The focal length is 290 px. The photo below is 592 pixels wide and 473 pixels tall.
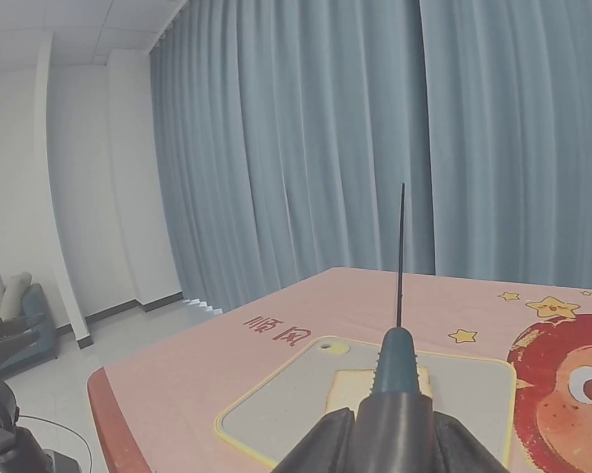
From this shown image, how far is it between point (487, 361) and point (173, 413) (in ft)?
1.137

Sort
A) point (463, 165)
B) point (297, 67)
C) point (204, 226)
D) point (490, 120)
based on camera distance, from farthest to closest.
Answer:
1. point (204, 226)
2. point (297, 67)
3. point (463, 165)
4. point (490, 120)

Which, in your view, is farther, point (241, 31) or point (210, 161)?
point (210, 161)

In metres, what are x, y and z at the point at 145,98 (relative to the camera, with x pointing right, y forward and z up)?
(-1.702, 3.070, 1.480)

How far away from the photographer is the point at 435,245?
97.3 centimetres

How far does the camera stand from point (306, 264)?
1627mm

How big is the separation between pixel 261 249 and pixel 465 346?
65.14 inches

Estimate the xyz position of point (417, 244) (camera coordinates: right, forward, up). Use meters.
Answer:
(0.460, 1.056, -0.026)

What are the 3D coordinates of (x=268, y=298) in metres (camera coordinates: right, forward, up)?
(-0.059, 0.619, -0.127)

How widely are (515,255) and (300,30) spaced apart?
1.428m

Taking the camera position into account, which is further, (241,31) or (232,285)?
(232,285)

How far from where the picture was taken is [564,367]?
0.194m

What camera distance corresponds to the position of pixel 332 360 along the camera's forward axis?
0.332m

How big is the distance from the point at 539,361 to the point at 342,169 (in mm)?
1180

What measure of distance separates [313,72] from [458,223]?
3.297 ft

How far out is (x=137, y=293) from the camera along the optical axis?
329.9 cm

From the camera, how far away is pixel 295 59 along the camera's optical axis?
1.390 m

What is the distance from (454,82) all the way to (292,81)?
2.833 feet

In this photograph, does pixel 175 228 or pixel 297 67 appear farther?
pixel 175 228

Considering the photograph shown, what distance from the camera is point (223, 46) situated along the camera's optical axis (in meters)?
1.900

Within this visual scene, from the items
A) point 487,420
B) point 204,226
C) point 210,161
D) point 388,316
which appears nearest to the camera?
point 487,420

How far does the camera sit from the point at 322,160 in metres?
1.429

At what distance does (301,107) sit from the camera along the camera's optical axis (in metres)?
1.410
